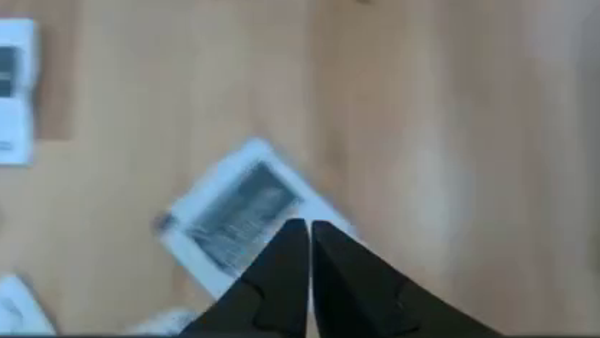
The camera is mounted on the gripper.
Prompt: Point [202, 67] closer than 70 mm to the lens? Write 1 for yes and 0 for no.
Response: 0

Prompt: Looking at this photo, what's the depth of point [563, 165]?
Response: 166 mm

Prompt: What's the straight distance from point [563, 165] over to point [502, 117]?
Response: 25 mm

